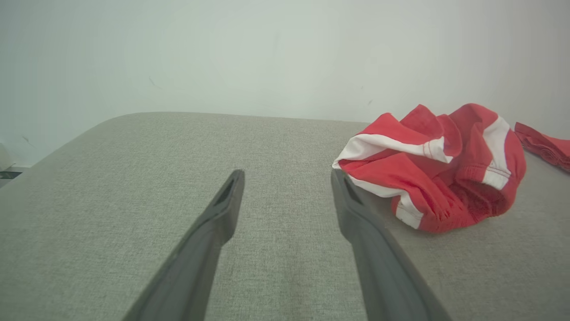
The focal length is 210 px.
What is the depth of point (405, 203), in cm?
19.1
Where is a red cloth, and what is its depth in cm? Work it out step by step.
Pixel: (442, 162)
Opposite edges: (382, 115), (505, 211)
Size in the image = √((505 − 382)² + (211 − 115)²) = 156 px
Physical size ≈ 16.4 cm
Distance from the camera = focal length × physical size ÷ size in the image = 210 × 16.4 ÷ 156 = 22.1 cm
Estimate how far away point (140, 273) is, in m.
0.169
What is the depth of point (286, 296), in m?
0.165
